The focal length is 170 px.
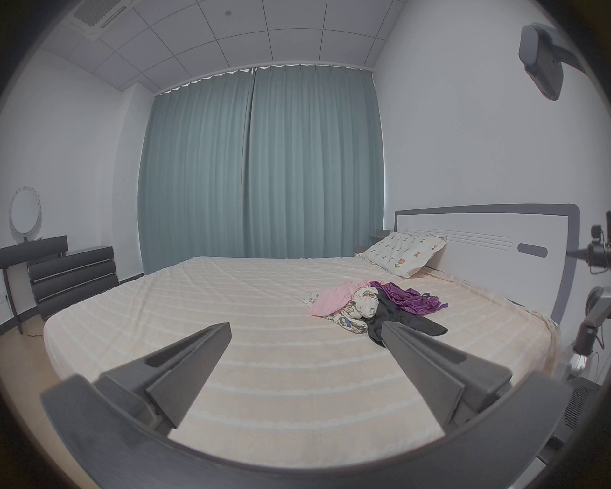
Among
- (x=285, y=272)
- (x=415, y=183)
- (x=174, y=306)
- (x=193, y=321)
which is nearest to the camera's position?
(x=193, y=321)

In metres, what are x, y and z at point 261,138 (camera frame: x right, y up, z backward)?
(-0.500, 1.218, -1.677)

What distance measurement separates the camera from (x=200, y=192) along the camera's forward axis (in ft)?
5.749

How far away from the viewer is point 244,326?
494 mm

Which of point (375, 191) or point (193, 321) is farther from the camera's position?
point (375, 191)

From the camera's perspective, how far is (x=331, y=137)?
66.67 inches

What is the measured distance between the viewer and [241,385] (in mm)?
275

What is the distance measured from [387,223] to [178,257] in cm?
264.4

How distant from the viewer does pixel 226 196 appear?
1765 millimetres

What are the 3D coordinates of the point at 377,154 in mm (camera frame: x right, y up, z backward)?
(859, 1069, -1721)

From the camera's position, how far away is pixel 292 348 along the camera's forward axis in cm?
40.7

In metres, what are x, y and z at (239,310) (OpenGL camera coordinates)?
(-0.254, -0.257, -0.591)

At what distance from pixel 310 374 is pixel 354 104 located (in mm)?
2493

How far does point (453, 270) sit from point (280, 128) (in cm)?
211.8

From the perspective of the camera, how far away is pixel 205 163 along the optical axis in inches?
66.88

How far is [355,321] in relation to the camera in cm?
48.8

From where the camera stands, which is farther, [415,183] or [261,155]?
[261,155]

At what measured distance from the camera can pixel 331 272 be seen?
1090 millimetres

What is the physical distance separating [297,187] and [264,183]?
1.205ft

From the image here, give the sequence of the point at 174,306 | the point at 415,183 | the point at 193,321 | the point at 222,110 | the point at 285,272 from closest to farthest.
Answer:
the point at 193,321 → the point at 174,306 → the point at 285,272 → the point at 415,183 → the point at 222,110

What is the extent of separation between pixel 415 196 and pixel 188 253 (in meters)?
2.577

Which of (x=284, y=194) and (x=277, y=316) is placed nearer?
(x=277, y=316)

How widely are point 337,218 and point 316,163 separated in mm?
671
